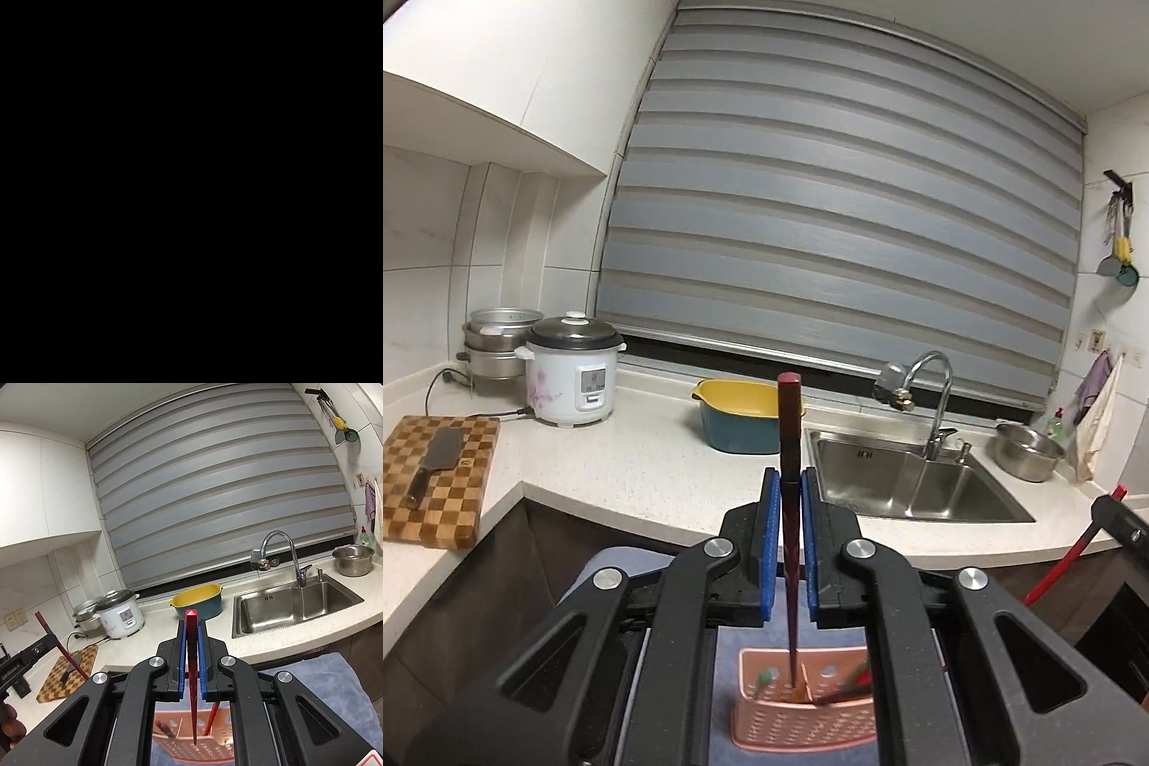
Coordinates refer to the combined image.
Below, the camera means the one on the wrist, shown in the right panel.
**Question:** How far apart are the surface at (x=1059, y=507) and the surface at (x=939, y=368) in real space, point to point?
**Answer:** Approx. 59.8cm

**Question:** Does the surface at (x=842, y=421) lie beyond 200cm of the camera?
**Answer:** No

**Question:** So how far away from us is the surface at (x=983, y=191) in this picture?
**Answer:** Approx. 92.6cm

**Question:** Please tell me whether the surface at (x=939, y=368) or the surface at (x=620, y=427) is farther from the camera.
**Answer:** The surface at (x=939, y=368)

